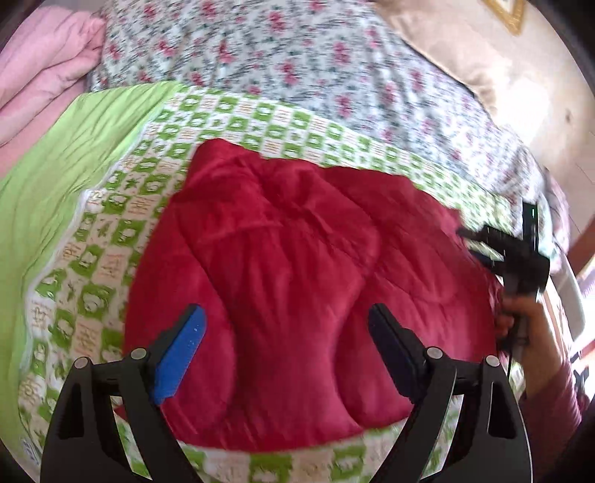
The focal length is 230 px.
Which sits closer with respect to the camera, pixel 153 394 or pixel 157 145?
pixel 153 394

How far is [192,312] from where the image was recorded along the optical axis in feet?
0.307

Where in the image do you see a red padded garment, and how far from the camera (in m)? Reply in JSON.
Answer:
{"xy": [298, 268], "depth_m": 0.165}

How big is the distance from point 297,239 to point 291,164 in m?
0.105

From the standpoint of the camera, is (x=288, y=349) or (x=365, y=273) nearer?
(x=288, y=349)

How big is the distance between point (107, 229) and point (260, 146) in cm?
29.8

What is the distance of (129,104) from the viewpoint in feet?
1.109

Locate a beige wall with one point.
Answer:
(513, 89)

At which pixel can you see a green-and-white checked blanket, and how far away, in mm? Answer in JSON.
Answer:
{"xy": [123, 223], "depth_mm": 230}

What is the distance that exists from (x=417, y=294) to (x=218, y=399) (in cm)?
17.5

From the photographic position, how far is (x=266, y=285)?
15.3 centimetres

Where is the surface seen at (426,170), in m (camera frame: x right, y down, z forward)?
(0.377, -0.197, 0.515)

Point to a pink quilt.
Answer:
[45, 74]

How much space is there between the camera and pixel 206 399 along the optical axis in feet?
0.354

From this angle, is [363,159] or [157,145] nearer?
[157,145]

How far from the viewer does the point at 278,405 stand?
115mm

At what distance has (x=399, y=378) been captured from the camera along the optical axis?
0.217 feet

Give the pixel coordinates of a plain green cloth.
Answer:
(63, 156)

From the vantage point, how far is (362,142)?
1.617ft

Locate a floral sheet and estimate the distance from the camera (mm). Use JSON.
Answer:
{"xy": [298, 63], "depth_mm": 366}

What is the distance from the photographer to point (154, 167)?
30.6 centimetres

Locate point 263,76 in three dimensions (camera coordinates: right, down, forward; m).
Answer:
(-0.050, -0.353, 0.391)

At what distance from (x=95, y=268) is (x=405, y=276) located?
31.4cm
